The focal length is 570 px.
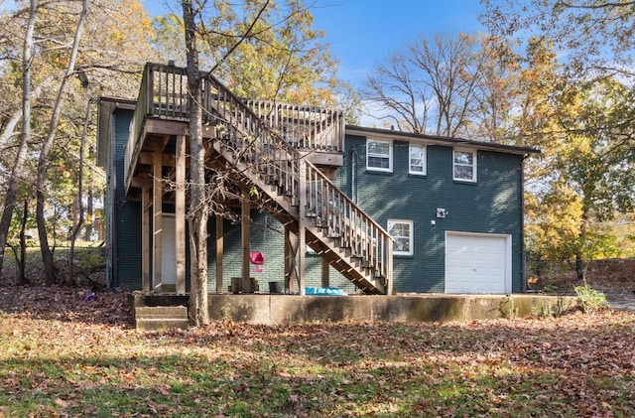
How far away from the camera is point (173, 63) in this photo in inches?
404

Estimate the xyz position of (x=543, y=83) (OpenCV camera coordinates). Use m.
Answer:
(6.51, -3.60, 16.30)

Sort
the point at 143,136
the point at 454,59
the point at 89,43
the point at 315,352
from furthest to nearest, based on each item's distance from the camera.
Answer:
the point at 454,59
the point at 89,43
the point at 143,136
the point at 315,352

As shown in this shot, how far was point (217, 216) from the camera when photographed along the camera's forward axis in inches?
557

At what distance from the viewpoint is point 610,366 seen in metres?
7.79

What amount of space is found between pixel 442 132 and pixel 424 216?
16.7 metres

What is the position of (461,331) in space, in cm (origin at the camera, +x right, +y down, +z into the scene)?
(266, 225, 1044)

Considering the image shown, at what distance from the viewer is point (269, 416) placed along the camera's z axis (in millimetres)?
5594

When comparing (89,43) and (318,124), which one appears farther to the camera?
(89,43)

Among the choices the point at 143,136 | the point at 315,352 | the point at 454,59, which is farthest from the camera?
the point at 454,59

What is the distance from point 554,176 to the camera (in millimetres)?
26562

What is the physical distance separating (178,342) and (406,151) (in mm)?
12553

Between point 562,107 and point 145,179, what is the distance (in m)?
12.1

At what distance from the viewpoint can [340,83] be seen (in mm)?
30438

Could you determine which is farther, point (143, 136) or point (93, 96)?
point (93, 96)

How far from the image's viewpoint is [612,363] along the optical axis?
7.93 meters

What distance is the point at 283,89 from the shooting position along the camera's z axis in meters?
26.9

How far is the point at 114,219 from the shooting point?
16094 millimetres

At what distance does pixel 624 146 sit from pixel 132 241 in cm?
1426

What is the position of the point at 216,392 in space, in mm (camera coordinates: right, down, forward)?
(-1093, 1992, 6137)

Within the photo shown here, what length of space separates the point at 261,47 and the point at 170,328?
18473 mm

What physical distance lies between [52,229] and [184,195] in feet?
38.8

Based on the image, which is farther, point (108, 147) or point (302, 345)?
point (108, 147)
